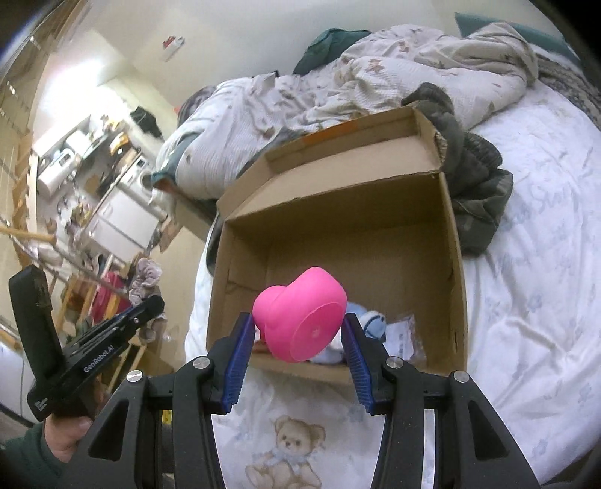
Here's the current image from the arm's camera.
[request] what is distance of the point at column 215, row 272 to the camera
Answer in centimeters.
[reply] 29.5cm
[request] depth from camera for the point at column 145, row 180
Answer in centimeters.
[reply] 237.7cm
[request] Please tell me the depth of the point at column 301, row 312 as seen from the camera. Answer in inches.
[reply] 3.7in
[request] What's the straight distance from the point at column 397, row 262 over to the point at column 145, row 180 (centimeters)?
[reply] 315.1cm
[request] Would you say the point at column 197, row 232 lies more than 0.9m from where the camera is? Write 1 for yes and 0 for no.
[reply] 1
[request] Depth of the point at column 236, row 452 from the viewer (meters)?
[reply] 0.248m
